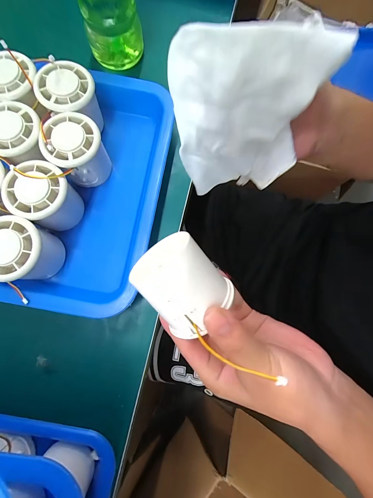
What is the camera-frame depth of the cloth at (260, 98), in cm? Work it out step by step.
Edge pixels: (168, 50), (352, 50)
Physical span across the view ≈ 13.0 cm
Apparent span = 352 - 168 = 184 px
Focal length ≈ 240 px
Distance from the camera = focal length × physical span / apparent span = 240 × 13.0 / 184 = 17.0 cm
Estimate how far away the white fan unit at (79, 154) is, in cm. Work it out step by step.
Edge pixels: (78, 112), (79, 185)
Physical span across the view ≈ 7.7 cm
Apparent span = √((79 - 78)² + (185 - 112)²) = 73 px
Distance from the camera = focal length × physical span / apparent span = 240 × 7.7 / 73 = 25.3 cm
